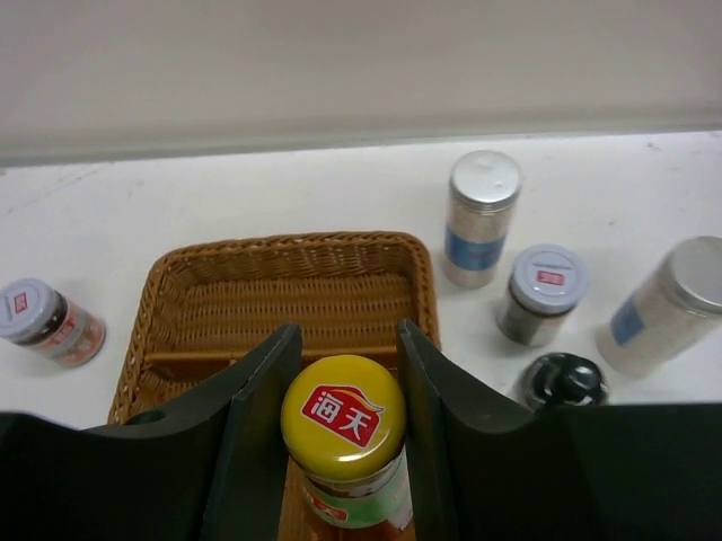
how much farther the spot at (484,337) is than the white blue-labelled shaker at (478,219):
0.07 m
silver-lidded jar position in the image:
(542,293)
viewer distance to the dark black-capped bottle:
0.30 m
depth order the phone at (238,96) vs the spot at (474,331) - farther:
not in frame
